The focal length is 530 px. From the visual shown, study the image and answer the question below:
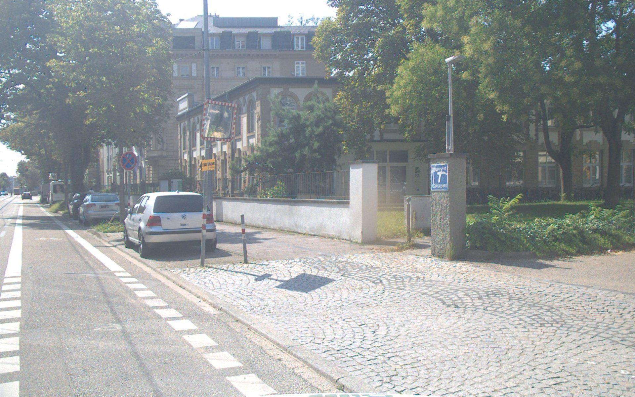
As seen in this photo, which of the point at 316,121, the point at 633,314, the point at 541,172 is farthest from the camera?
the point at 541,172

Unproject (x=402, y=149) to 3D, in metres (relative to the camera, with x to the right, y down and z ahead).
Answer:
(4.79, -2.66, 32.16)

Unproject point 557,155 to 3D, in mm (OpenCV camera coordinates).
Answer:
(12661, -2043, 28817)

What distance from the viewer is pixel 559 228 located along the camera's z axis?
418 inches

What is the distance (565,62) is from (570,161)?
22.1 metres

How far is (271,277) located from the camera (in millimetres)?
9229

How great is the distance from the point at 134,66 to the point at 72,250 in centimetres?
694

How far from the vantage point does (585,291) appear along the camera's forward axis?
7.15m

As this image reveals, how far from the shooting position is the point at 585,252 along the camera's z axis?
10359mm

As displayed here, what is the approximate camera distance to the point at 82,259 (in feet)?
38.7

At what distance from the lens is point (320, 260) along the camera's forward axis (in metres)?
10.5

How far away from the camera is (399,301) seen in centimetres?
722

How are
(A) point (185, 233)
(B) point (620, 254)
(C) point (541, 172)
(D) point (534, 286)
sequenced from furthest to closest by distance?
(C) point (541, 172), (A) point (185, 233), (B) point (620, 254), (D) point (534, 286)

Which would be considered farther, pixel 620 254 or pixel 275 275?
pixel 620 254

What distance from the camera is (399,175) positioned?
128ft

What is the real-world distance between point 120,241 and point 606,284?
44.4ft

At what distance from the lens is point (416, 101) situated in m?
19.6

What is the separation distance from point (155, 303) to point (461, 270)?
4.93 meters

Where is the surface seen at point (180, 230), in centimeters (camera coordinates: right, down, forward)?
(-316, 74, 1186)

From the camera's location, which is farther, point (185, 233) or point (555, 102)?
point (555, 102)

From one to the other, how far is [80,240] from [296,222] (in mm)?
7142

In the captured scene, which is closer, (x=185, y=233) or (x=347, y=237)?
(x=185, y=233)

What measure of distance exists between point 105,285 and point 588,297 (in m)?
7.04
